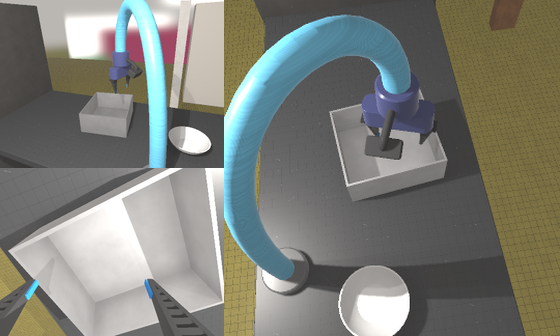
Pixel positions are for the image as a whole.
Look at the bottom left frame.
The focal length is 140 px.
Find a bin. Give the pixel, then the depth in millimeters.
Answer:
(132, 249), 250 millimeters

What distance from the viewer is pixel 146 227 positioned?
233 mm

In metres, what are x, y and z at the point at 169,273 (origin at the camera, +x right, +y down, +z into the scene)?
(0.109, 0.042, 0.275)

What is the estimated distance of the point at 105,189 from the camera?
0.684ft

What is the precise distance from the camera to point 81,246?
9.58 inches

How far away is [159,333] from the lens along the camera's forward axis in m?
0.361

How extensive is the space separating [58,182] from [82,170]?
38mm

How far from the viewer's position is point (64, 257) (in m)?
0.252

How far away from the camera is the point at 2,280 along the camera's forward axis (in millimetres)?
1304

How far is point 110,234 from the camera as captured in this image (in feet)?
0.772

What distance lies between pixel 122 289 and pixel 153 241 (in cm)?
11.4

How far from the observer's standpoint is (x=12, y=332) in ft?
5.400

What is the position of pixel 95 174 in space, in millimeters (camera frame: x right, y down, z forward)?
(-23, -107, 200)
